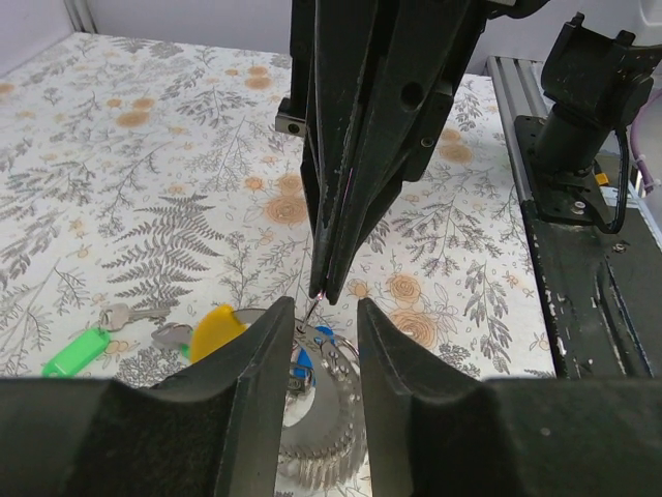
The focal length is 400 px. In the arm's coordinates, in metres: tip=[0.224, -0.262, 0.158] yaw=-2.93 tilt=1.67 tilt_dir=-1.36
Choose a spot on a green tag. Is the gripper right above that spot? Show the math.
Green tag: at (93, 342)
Going straight down, the gripper lands at: (320, 448)
Gap right in the picture ≈ -0.165 m
Gap up in the picture ≈ 0.068 m
Picture right, in the arm's axes = (cos(yaw), sin(yaw)) = (cos(-2.93), sin(-2.93)) = (-0.978, -0.210)
Picture up, in the arm's axes = (-sin(yaw), cos(yaw)) = (0.210, -0.978)
Move = gap right × picture right + gap up × picture up = -0.165 × (-0.978, -0.210) + 0.068 × (0.210, -0.978) = (0.176, -0.032) m
Goal = tip + move = (0.224, -0.262) + (0.176, -0.032) = (0.400, -0.294) m
Length of the move = √(0.176² + (-0.032)²) = 0.179 m
Lined up (within 0.02 m)? 0.179 ≥ 0.02, so no
